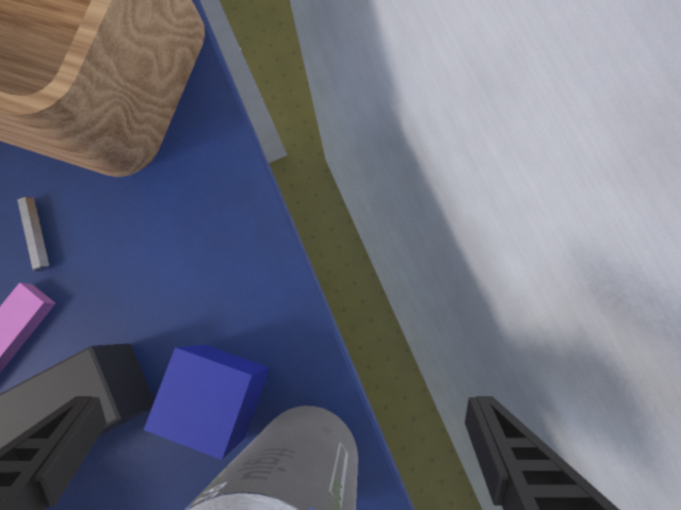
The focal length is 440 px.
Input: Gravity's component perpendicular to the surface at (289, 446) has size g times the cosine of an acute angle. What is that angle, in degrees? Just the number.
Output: 90
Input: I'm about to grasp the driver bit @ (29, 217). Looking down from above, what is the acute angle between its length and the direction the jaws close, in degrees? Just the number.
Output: 71
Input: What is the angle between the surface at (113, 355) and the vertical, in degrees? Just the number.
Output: 0
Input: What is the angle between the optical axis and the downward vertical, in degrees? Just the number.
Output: 10
